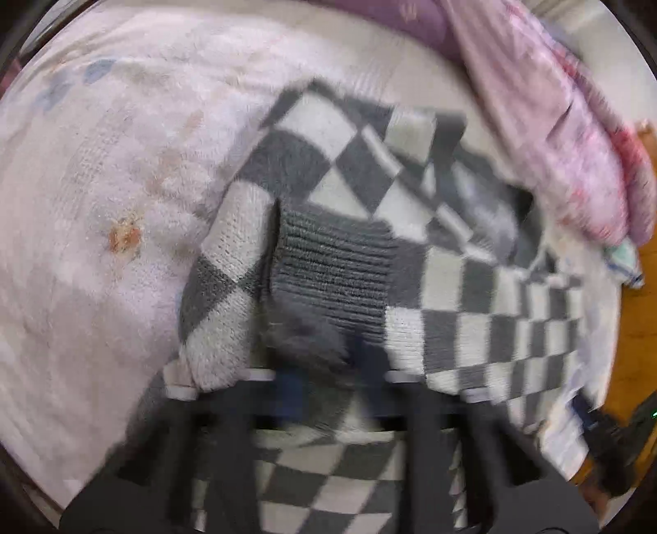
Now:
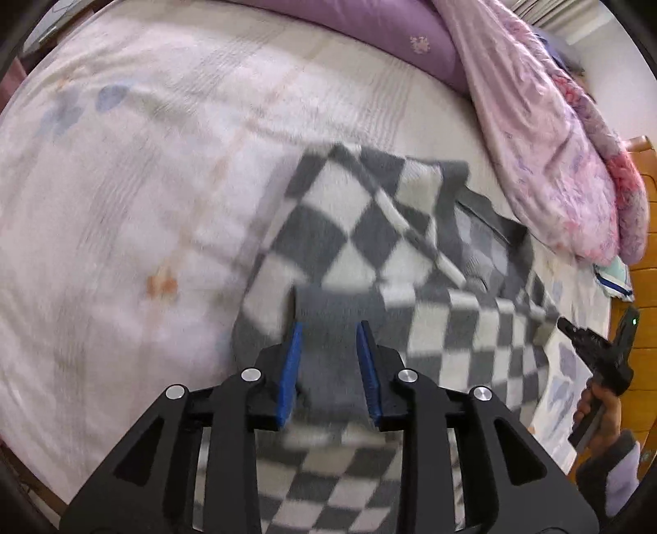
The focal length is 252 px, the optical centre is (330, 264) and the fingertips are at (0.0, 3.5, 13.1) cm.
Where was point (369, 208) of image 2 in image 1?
[356, 141]
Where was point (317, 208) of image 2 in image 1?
[293, 132]
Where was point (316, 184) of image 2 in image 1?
[292, 112]
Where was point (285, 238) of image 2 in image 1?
[254, 162]
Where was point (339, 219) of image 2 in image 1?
[320, 144]
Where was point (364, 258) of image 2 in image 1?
[352, 192]
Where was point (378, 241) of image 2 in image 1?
[369, 177]
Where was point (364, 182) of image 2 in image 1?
[349, 114]
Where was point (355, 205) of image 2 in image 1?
[339, 134]
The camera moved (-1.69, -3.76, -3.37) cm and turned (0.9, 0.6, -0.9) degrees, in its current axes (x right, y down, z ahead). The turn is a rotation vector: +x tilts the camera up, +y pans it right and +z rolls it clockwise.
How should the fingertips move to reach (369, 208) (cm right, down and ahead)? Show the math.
Same point in image 1: (356, 141)
Lens distortion: too large to triangulate
Depth by eye ≈ 21.0 cm
Right of the camera ≈ 3.4 cm
Down from the camera ≈ -4.8 cm
From the fingertips = (right, down, depth) - fingertips = (3.4, -4.8, 21.0) - (0.0, 3.5, 13.1) = (3.4, -8.3, 7.9) cm
Is that point where the fingertips would close? no
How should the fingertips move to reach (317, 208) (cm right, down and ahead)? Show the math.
Same point in image 1: (293, 132)
Lens distortion: too large to triangulate
Depth by eye ≈ 18.9 cm
Right of the camera = (x - centre x) · depth / focal length = (317 - 330) · 18.9 / 252 = -1.0 cm
Down from the camera = (y - centre y) · depth / focal length = (208 - 264) · 18.9 / 252 = -4.2 cm
From the fingertips = (right, down, depth) - fingertips = (-1.0, -4.2, 18.9) - (0.0, 3.5, 13.1) = (-1.0, -7.7, 5.8) cm
Is that point where the fingertips would close? no
